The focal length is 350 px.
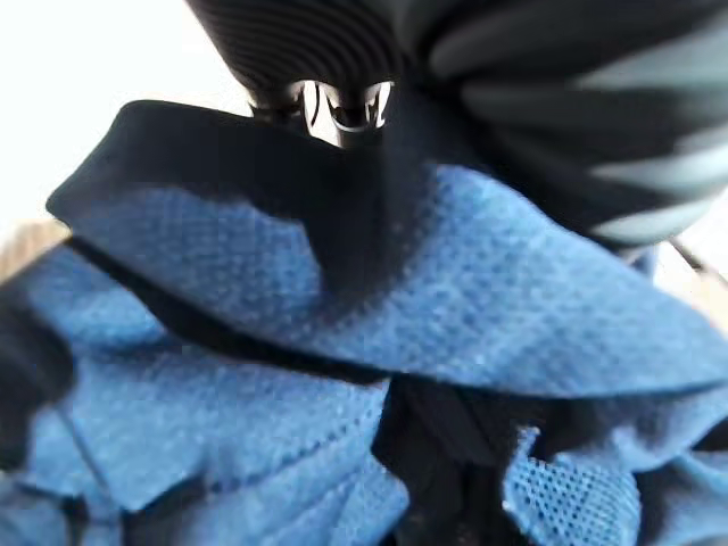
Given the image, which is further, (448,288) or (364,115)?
(364,115)

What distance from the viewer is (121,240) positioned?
63 millimetres

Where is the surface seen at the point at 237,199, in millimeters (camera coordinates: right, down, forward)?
(-25, -17, 67)

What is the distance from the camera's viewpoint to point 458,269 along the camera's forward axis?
0.197 ft

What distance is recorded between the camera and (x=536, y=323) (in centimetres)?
6.1

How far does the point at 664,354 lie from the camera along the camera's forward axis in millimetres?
62

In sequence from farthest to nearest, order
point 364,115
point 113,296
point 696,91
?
point 364,115 → point 113,296 → point 696,91

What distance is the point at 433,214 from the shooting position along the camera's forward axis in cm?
5.9

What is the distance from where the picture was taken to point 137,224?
0.210 ft

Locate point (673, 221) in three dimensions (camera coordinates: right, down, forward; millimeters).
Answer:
(53, -13, 63)

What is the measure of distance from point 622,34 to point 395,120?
3.6 cm

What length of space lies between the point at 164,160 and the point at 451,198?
5.5cm

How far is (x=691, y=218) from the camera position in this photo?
2.44 inches

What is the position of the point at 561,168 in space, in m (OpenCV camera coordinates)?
(0.032, -0.021, 0.061)

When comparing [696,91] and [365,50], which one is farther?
[365,50]

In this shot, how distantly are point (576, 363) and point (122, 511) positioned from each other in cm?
8.5

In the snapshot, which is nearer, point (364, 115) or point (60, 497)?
point (60, 497)

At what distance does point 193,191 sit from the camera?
0.066m

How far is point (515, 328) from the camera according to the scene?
0.061m

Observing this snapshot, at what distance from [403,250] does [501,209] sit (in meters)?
0.018

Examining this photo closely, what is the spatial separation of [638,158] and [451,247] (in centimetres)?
3.1

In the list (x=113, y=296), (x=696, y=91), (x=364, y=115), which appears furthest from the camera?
(x=364, y=115)

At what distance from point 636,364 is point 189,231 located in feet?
0.267
